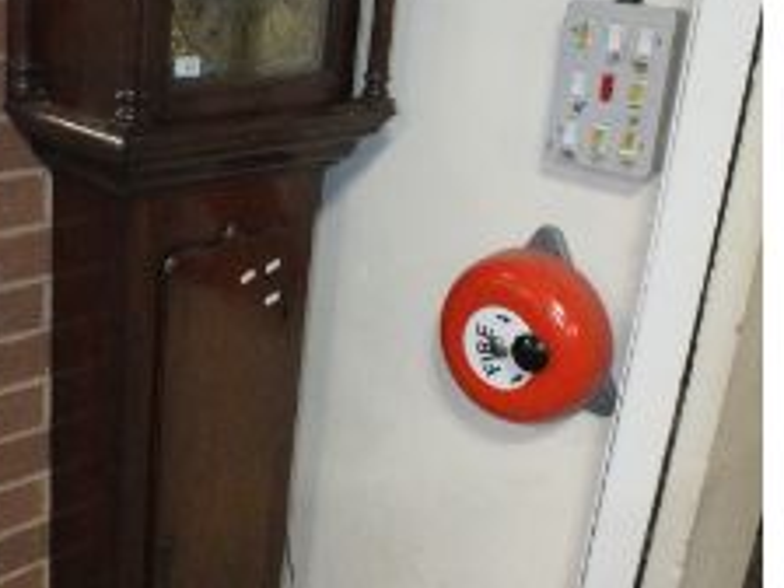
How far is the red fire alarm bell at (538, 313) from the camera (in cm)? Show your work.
Opposite edges: (540, 227), (539, 425)
Real span ~ 25.2 cm
Span in pixels = sqrt((540 - 539)**2 + (425 - 227)**2) = 198 px
Focal length ~ 1010 px
Depth = focal length * real span / span in pixels = 1010 * 25.2 / 198 = 128.5 cm
